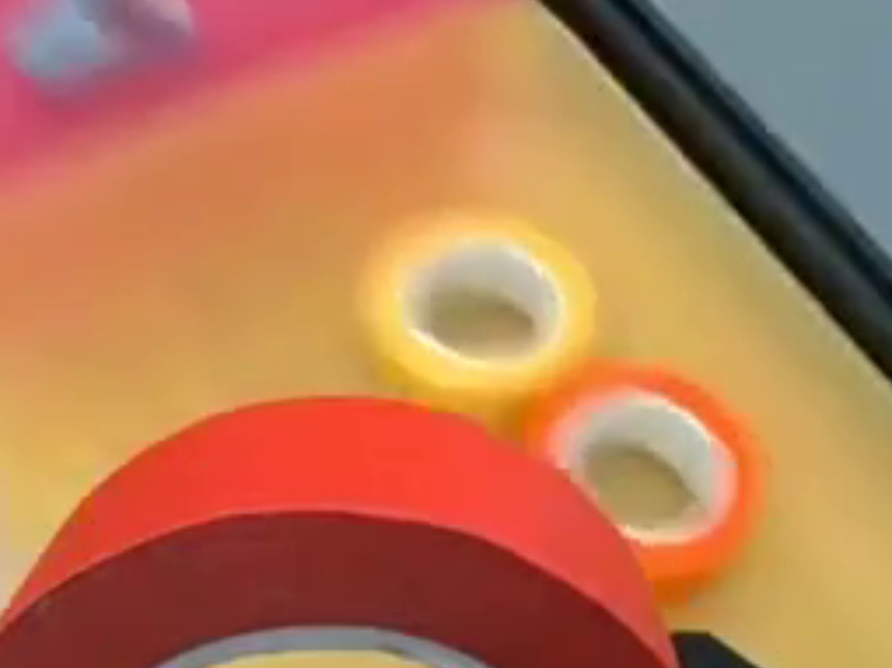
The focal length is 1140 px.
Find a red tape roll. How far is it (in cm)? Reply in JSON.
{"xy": [334, 522], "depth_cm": 8.0}
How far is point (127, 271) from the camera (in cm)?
30.6
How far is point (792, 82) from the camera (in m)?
1.583
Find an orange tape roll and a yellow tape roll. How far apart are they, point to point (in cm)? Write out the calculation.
Orange tape roll: at (631, 410), depth ≈ 30.2 cm
Yellow tape roll: at (473, 292), depth ≈ 32.3 cm
Offset across the image ≈ 5.5 cm
Depth offset = 32.3 − 30.2 = 2.1 cm
Straight-line distance = √(offset across the image² + depth offset²) = √(5.5² + 2.1²) = 5.9 cm
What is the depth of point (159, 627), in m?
0.083
